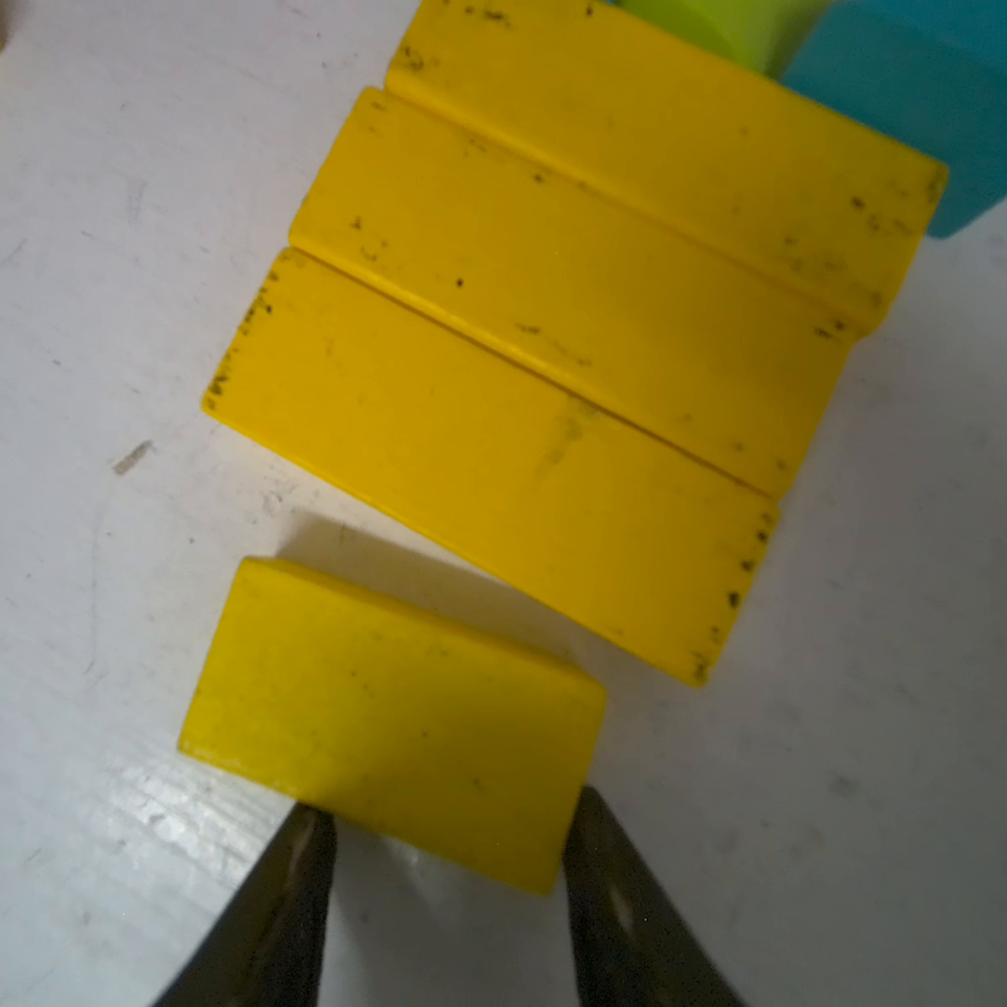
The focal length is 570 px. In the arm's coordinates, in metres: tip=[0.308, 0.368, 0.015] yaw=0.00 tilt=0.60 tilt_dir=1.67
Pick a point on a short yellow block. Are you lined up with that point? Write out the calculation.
Short yellow block: pixel (397, 724)
Going straight down, the gripper lands at: (449, 821)
Gap right in the image: about -0.007 m
Gap up in the image: about 0.017 m
Image right, in the arm's axes = (cos(yaw), sin(yaw)) = (cos(0.00), sin(0.00)) = (1.000, 0.000)
Image up, in the arm's axes = (-sin(yaw), cos(yaw)) = (0.000, 1.000)
Move = gap right * image right + gap up * image up = -0.007 * (1.000, 0.000) + 0.017 * (0.000, 1.000) = (-0.007, 0.017) m
Target = tip + move = (0.308, 0.368) + (-0.007, 0.017) = (0.301, 0.385) m
Distance to move = sqrt((-0.007)^2 + 0.017^2) = 0.018 m
Lined up (within 0.02 m)? 0.018 < 0.02, so yes
